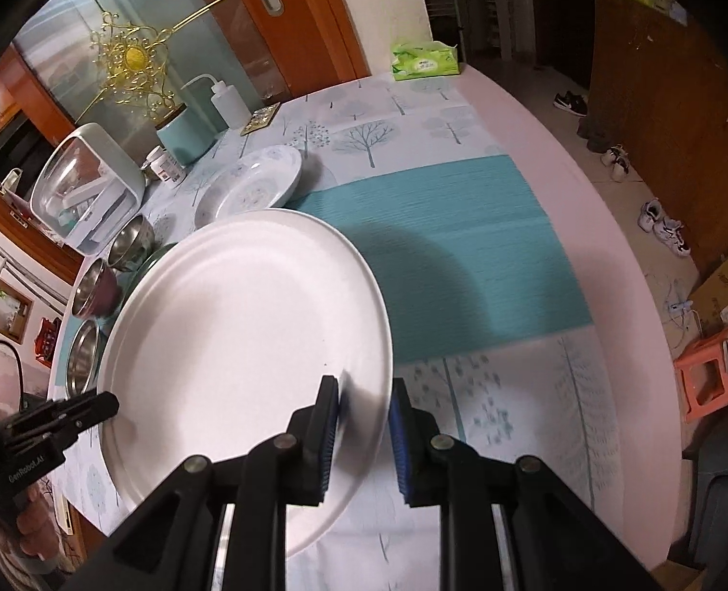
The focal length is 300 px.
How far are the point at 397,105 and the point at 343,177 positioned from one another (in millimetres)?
200

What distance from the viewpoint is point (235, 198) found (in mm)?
399

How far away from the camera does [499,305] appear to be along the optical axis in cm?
22.9

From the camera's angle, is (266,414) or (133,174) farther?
(133,174)

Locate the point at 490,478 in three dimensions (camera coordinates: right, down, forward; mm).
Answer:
(34, 49, 62)

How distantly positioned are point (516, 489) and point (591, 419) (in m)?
0.180

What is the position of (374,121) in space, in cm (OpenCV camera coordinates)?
(1.7, -27.5, 40.7)

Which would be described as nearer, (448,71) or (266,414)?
(266,414)

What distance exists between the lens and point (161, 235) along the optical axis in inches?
17.30

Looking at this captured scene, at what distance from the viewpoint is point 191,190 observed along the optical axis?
1.575ft

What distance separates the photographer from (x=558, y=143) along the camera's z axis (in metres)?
0.299

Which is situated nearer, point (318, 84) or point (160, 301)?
point (160, 301)

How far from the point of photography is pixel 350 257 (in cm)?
14.8

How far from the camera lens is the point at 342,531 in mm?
173

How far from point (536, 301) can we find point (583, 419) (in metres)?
0.108

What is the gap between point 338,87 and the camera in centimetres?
52.4

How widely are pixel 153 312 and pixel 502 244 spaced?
1.022 feet
